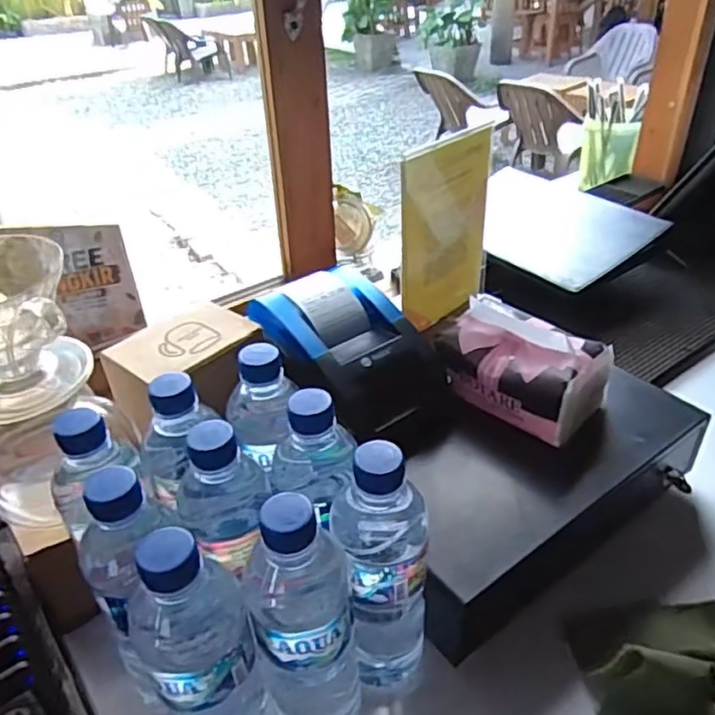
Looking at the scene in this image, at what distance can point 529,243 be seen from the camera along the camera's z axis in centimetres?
96.8

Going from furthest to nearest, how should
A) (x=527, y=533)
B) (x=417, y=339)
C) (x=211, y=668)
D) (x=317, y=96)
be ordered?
1. (x=317, y=96)
2. (x=417, y=339)
3. (x=527, y=533)
4. (x=211, y=668)

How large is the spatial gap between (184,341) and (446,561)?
0.934ft

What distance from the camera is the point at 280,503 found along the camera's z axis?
13.83 inches

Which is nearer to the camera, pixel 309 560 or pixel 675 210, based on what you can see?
pixel 309 560

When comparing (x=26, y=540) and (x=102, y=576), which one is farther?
(x=26, y=540)

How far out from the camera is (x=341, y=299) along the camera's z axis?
0.598 m

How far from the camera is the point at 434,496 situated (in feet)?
1.725

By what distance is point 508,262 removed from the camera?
0.905 meters

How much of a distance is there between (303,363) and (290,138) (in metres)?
0.322

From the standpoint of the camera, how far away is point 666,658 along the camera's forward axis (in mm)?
454

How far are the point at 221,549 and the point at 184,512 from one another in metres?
0.035

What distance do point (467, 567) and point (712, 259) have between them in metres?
0.774

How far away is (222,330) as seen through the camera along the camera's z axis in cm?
55.6

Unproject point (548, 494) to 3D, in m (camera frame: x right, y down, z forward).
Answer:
(0.162, 0.117, 0.533)

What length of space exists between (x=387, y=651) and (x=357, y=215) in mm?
573

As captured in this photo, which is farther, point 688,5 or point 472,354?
point 688,5

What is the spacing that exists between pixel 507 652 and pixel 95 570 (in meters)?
0.321

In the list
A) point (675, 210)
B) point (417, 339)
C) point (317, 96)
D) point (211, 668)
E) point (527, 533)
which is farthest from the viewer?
point (675, 210)

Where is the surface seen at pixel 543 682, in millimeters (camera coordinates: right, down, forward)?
(142, 249, 481)

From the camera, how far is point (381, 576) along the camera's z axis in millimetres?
397

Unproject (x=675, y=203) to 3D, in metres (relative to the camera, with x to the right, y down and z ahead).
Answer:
(0.495, -0.240, 0.978)

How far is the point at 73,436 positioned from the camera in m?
0.416
